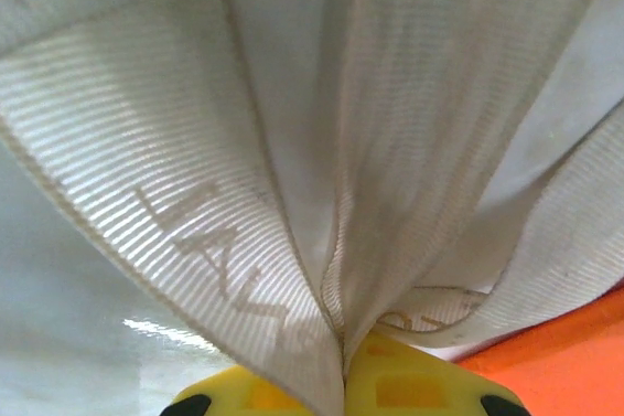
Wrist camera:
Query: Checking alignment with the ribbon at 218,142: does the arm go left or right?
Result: Left.
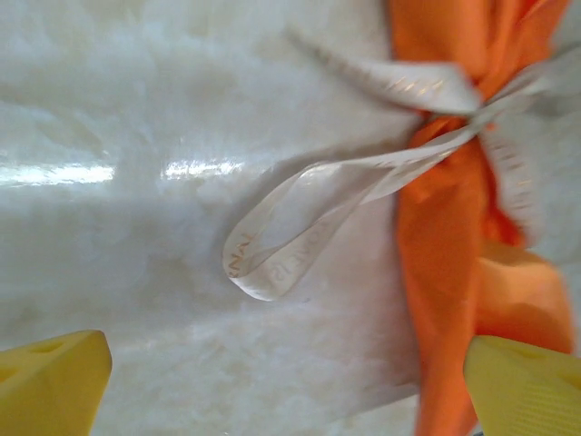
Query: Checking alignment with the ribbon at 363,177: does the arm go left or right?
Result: Right.
